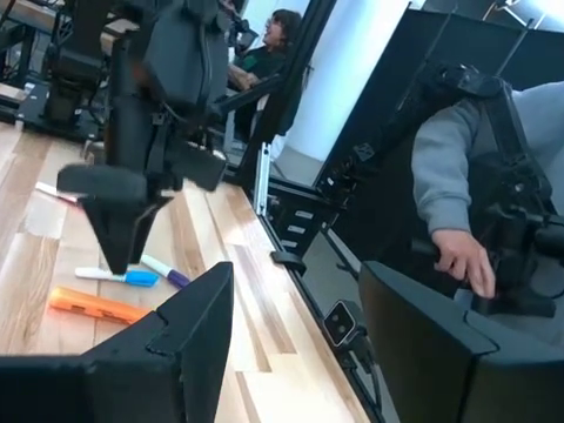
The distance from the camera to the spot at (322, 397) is 0.397m.
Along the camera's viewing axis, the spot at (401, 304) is 0.083m out.
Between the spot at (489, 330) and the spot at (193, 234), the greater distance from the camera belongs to the spot at (193, 234).
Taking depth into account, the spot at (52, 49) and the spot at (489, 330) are 0.685m apart.
